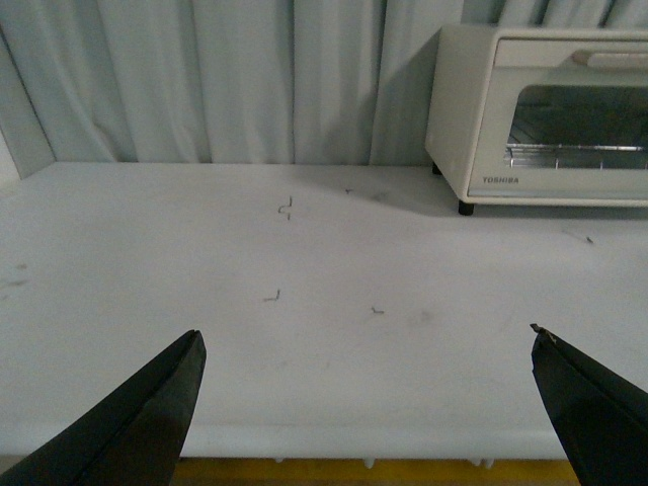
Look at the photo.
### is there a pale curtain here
yes

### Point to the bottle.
not in view

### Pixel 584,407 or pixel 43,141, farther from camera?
pixel 43,141

